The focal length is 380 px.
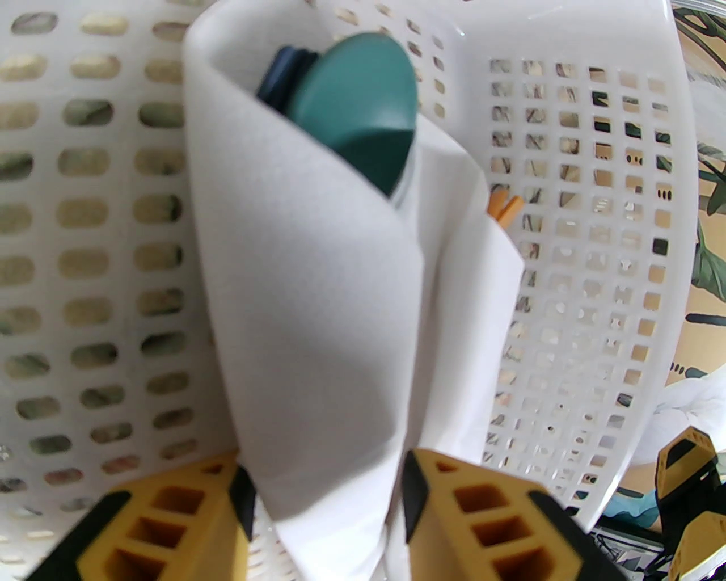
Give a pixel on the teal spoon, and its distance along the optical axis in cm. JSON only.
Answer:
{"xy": [363, 107], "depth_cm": 6.1}

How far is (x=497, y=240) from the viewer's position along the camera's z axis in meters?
0.088

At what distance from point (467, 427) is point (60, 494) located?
0.119 metres

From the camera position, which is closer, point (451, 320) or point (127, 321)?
point (127, 321)

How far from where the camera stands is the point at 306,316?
0.061m

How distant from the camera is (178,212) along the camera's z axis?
7.6 centimetres

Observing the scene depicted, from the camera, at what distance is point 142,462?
7.9 centimetres

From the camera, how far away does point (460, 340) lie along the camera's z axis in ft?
0.315

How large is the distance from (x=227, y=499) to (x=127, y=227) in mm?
60

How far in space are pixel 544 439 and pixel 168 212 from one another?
161 mm

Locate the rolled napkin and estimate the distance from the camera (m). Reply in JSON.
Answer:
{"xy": [305, 295], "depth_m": 0.060}

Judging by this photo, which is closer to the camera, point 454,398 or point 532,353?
point 454,398

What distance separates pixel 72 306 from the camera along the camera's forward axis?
0.207 feet

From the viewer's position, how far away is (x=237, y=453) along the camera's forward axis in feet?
0.280

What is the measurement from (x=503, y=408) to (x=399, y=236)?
120 mm

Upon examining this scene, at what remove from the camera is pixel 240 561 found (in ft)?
0.226

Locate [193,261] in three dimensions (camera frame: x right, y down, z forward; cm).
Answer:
(-3.0, -0.4, 8.1)

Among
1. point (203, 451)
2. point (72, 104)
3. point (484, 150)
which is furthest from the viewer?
point (484, 150)

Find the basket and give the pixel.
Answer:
(568, 169)

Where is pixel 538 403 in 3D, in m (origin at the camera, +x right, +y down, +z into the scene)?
(0.087, 0.052, 0.133)
